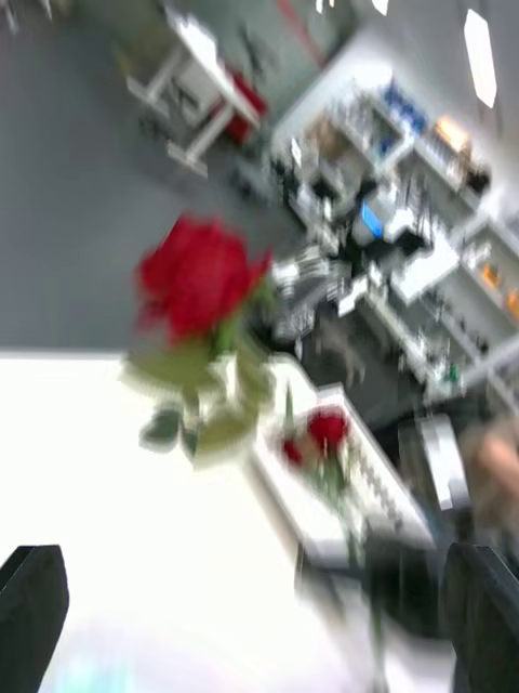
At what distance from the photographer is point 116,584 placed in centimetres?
44.4

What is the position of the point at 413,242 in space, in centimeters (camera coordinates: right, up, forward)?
(73.2, 49.2, 198.0)

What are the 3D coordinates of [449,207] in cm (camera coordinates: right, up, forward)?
(229.8, 167.2, 504.7)

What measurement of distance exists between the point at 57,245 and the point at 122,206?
840 millimetres

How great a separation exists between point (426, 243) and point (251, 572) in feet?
5.816

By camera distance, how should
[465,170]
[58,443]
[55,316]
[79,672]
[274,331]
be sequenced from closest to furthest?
[79,672]
[58,443]
[55,316]
[274,331]
[465,170]

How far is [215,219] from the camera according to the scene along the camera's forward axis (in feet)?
12.635

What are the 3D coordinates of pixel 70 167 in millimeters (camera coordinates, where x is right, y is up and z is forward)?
(-1127, 1087, 2545)

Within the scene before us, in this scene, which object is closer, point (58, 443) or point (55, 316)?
point (58, 443)

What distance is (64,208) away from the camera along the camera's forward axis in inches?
87.96

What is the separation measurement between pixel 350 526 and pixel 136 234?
2.295 meters

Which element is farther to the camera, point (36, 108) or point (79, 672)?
point (36, 108)

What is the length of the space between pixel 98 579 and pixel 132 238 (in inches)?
94.03

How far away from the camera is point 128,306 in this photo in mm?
2114

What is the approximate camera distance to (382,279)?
2.137 meters

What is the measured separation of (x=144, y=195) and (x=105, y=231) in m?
0.809

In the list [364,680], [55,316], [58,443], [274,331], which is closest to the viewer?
[58,443]

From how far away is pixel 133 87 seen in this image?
424.9cm

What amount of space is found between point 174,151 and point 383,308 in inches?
101.24

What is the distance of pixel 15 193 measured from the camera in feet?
6.634

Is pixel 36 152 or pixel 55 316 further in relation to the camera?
pixel 36 152

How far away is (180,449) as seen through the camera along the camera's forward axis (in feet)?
2.088

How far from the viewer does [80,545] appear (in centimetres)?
44.3
